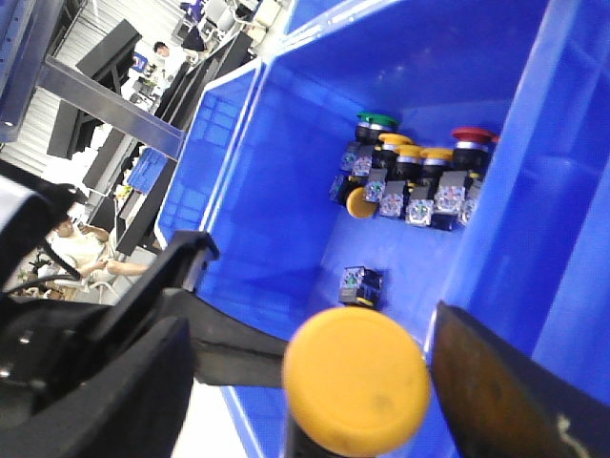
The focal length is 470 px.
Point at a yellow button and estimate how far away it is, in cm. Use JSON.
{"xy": [356, 381], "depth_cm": 10.6}
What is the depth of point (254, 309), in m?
0.567
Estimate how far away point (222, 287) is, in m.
0.552
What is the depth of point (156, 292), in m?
0.199
